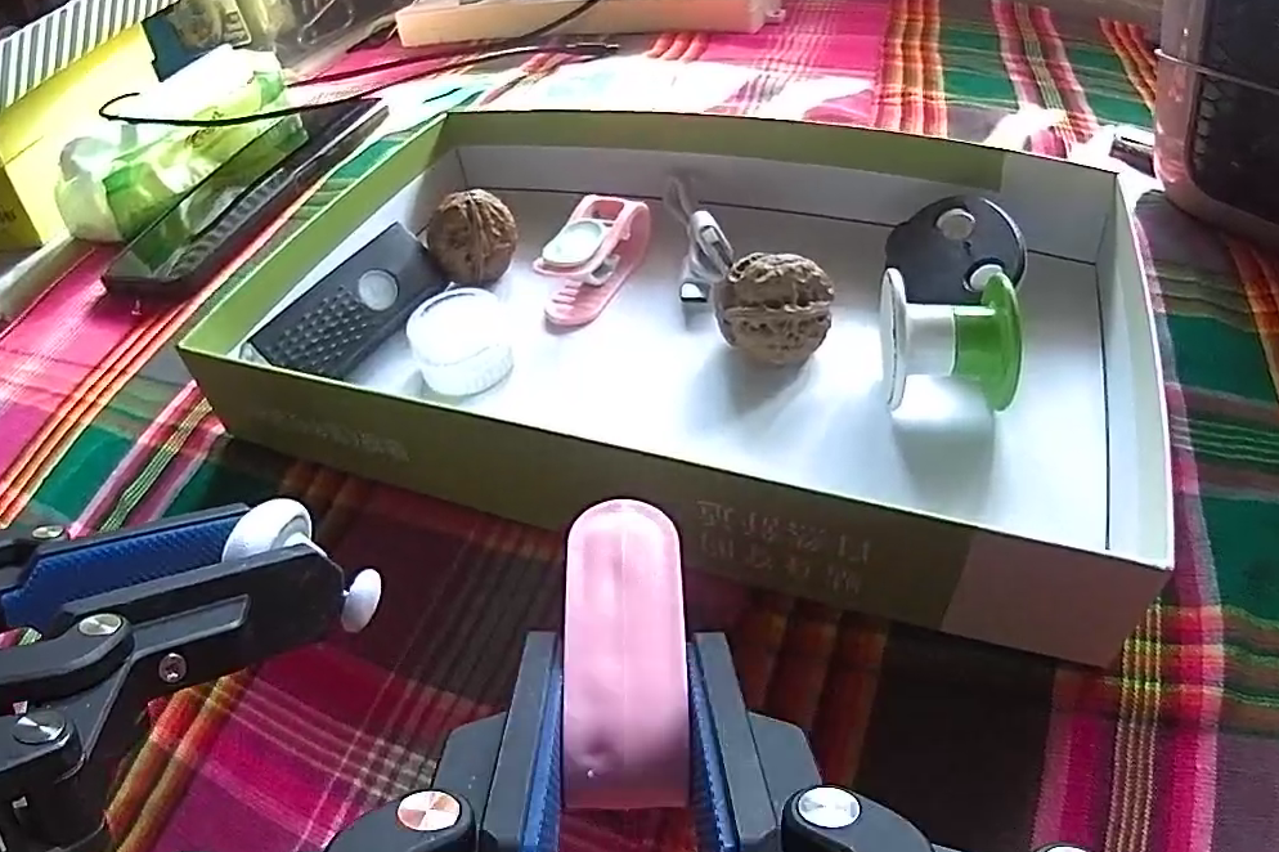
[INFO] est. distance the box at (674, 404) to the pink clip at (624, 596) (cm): 9.3
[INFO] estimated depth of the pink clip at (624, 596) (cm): 11.6
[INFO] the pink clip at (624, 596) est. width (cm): 1.7
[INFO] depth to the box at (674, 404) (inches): 7.9
